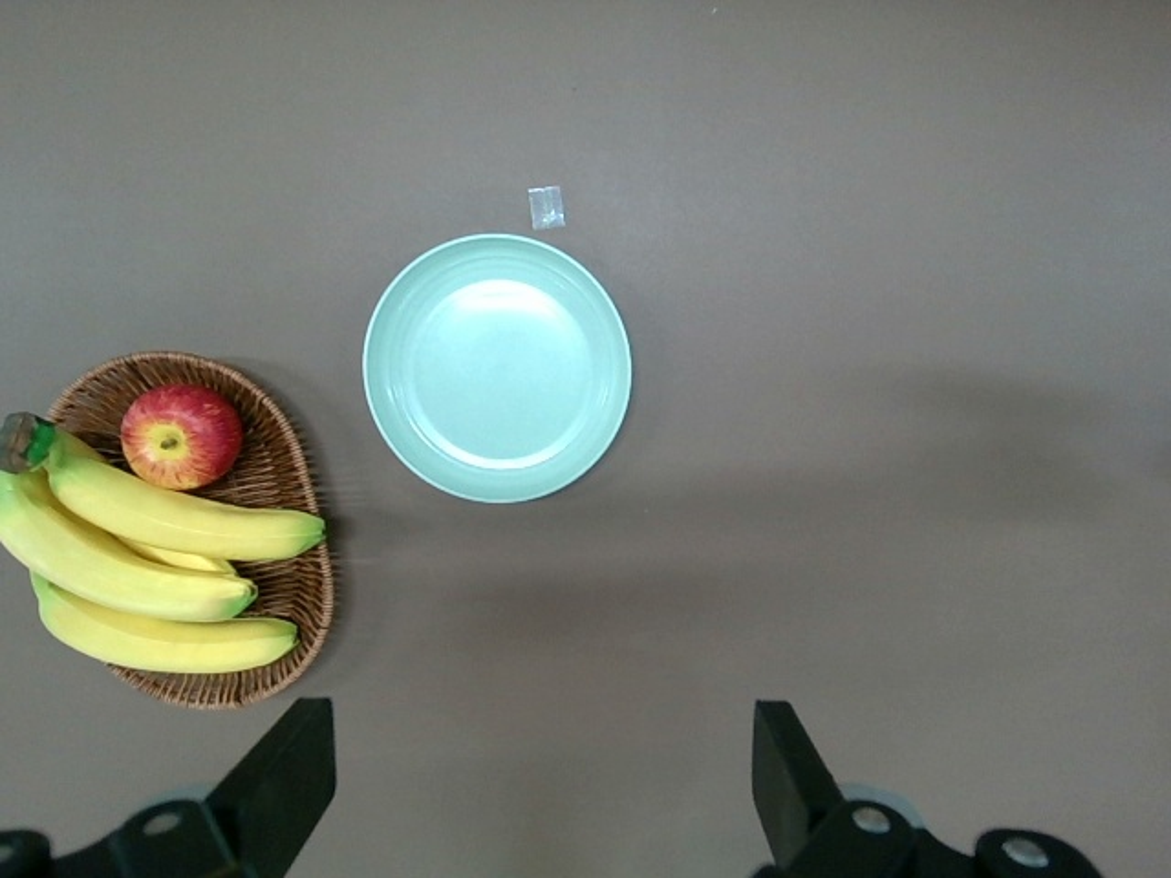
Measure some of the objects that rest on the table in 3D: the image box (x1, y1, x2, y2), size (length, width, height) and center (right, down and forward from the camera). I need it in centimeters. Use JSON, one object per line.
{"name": "turquoise plate", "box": [364, 234, 631, 503], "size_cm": [19.4, 19.2, 1.9], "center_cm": [-6.5, -5.2, 53.7]}

